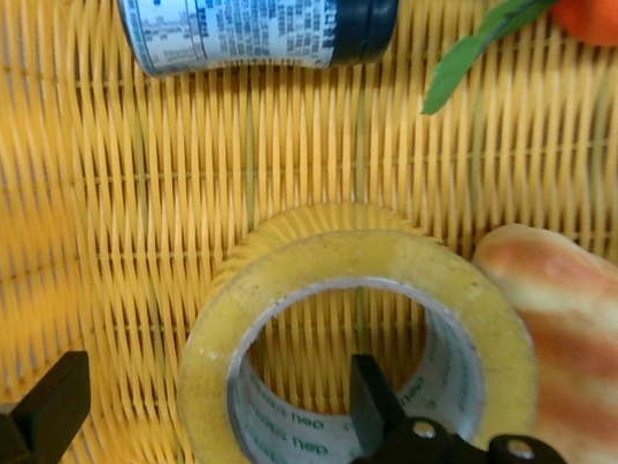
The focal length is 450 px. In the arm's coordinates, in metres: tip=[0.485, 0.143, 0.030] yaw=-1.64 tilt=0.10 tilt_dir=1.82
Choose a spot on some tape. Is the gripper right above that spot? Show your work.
Tape: at (473, 379)
Where the gripper would land: (224, 364)
Error right in the image: about 0.084 m
Error up in the image: about 0.005 m (measured parallel to the ground, though from here the point appears below the landing spot)
Image right, in the arm's axes = (cos(yaw), sin(yaw)) = (cos(-1.64), sin(-1.64)) = (-0.069, -0.998)
Image up, in the arm's axes = (-sin(yaw), cos(yaw)) = (0.998, -0.069)
Move = error right * image right + error up * image up = 0.084 * (-0.069, -0.998) + 0.005 * (0.998, -0.069) = (-0.001, -0.084) m
Target = tip + move = (0.485, 0.143) + (-0.001, -0.084) = (0.484, 0.059) m
Distance to move = sqrt((-0.001)^2 + (-0.084)^2) = 0.084 m
Lined up (within 0.02 m)? 0.084 >= 0.02, so no
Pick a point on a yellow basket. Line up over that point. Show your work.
Yellow basket: at (75, 192)
Where the gripper would land: (224, 364)
Error right in the image: about -0.066 m
Error up in the image: about 0.061 m
Image right, in the arm's axes = (cos(yaw), sin(yaw)) = (cos(-1.64), sin(-1.64)) = (-0.069, -0.998)
Image up, in the arm's axes = (-sin(yaw), cos(yaw)) = (0.998, -0.069)
Move = error right * image right + error up * image up = -0.066 * (-0.069, -0.998) + 0.061 * (0.998, -0.069) = (0.065, 0.062) m
Target = tip + move = (0.485, 0.143) + (0.065, 0.062) = (0.550, 0.205) m
Distance to move = sqrt(0.065^2 + 0.062^2) = 0.090 m
Lined up already (within 0.02 m)? 0.090 >= 0.02, so no
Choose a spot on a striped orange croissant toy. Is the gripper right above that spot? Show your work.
Striped orange croissant toy: at (561, 287)
Where the gripper would land: (224, 364)
Error right in the image: about 0.115 m
Error up in the image: about 0.032 m
Image right, in the arm's axes = (cos(yaw), sin(yaw)) = (cos(-1.64), sin(-1.64)) = (-0.069, -0.998)
Image up, in the arm's axes = (-sin(yaw), cos(yaw)) = (0.998, -0.069)
Move = error right * image right + error up * image up = 0.115 * (-0.069, -0.998) + 0.032 * (0.998, -0.069) = (0.024, -0.117) m
Target = tip + move = (0.485, 0.143) + (0.024, -0.117) = (0.509, 0.026) m
Distance to move = sqrt(0.024^2 + (-0.117)^2) = 0.119 m
Lined up (within 0.02 m)? 0.119 >= 0.02, so no
